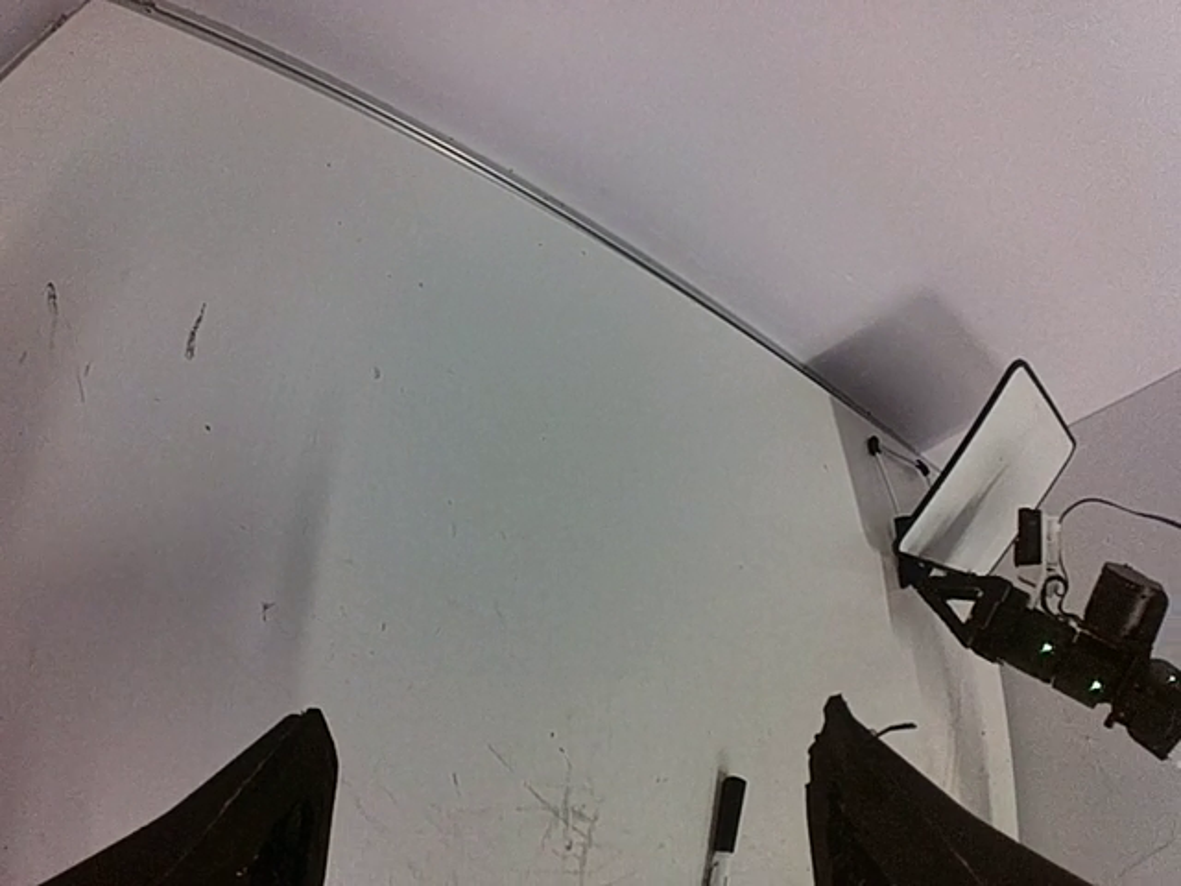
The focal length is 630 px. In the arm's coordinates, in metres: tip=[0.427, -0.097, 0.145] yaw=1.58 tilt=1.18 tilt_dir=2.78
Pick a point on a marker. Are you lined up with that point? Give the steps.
Marker: pixel (731, 792)
Going straight down, the gripper lands at: (308, 758)
Offset right in the image: about 0.219 m
Offset up in the image: about -0.006 m
Image right, in the arm's axes = (cos(yaw), sin(yaw)) = (cos(1.58), sin(1.58)) = (-0.009, 1.000)
Image up, in the arm's axes = (-sin(yaw), cos(yaw)) = (-1.000, -0.009)
Move = offset right * image right + offset up * image up = 0.219 * (-0.009, 1.000) + (-0.006) * (-1.000, -0.009) = (0.004, 0.219) m
Target = tip + move = (0.427, -0.097) + (0.004, 0.219) = (0.431, 0.122) m
Length of the move = sqrt(0.004^2 + 0.219^2) = 0.219 m
Lined up (within 0.02 m)? 0.219 >= 0.02, so no
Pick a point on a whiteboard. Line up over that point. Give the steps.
Whiteboard: pixel (371, 451)
Going straight down, the gripper lands at: (308, 758)
Offset right in the image: about 0.005 m
Offset up in the image: about 0.126 m
Image right, in the arm's axes = (cos(yaw), sin(yaw)) = (cos(1.58), sin(1.58)) = (-0.009, 1.000)
Image up, in the arm's axes = (-sin(yaw), cos(yaw)) = (-1.000, -0.009)
Move = offset right * image right + offset up * image up = 0.005 * (-0.009, 1.000) + 0.126 * (-1.000, -0.009) = (-0.126, 0.004) m
Target = tip + move = (0.427, -0.097) + (-0.126, 0.004) = (0.301, -0.093) m
Length of the move = sqrt((-0.126)^2 + 0.004^2) = 0.126 m
Already lined up (within 0.02 m)? 0.126 >= 0.02, so no
